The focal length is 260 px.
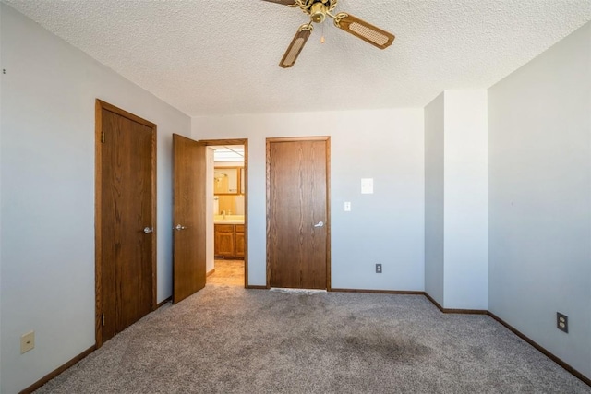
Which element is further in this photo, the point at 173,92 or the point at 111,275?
the point at 173,92

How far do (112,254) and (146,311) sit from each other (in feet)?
2.75

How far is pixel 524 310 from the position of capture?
7.49 ft

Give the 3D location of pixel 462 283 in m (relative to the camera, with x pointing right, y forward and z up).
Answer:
(1.81, 2.83, -0.94)

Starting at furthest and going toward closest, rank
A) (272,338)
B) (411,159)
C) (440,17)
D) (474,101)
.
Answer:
1. (411,159)
2. (474,101)
3. (272,338)
4. (440,17)

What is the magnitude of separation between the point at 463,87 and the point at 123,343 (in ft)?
13.4

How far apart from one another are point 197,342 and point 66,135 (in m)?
1.97

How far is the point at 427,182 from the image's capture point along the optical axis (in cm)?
327

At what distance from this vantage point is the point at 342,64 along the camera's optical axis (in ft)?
7.39

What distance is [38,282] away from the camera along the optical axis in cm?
176

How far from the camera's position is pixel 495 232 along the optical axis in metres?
2.66

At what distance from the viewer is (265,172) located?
11.8ft

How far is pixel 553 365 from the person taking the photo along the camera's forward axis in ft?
6.38

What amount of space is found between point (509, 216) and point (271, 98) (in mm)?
2728

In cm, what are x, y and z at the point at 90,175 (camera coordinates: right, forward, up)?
(-169, 214, 18)

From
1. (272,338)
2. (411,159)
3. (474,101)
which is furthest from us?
(411,159)

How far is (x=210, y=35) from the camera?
72.6 inches

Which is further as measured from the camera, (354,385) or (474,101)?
(474,101)

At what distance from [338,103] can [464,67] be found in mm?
1326

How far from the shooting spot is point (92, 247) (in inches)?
85.3

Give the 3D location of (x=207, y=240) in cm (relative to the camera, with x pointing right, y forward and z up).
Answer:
(-143, 420, -70)

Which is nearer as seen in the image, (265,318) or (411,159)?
(265,318)

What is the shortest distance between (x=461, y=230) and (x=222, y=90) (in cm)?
299
